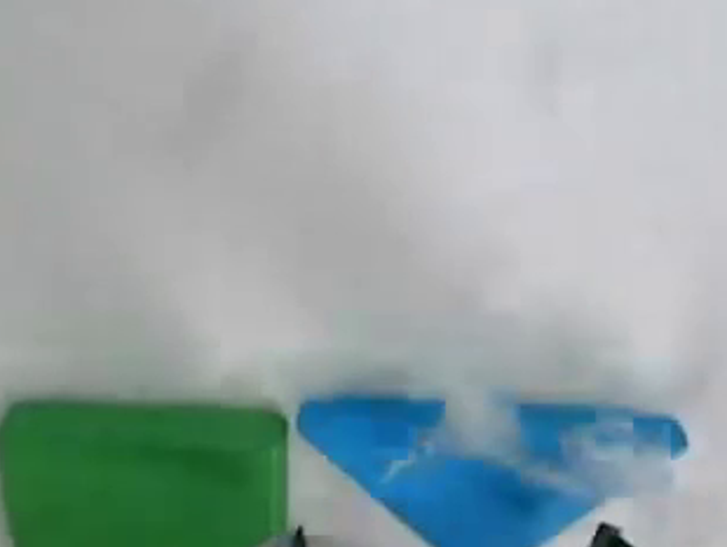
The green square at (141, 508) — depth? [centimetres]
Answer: It's 12.8 centimetres away.
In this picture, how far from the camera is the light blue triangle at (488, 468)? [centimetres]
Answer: About 12.9 centimetres.
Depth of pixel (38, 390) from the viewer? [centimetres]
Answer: 13.0 centimetres from the camera.
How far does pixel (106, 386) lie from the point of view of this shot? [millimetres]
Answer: Roughly 129 millimetres from the viewpoint.
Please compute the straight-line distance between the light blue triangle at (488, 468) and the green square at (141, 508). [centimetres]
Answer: Estimated: 4.3 centimetres.
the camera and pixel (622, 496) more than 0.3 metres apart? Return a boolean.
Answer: false
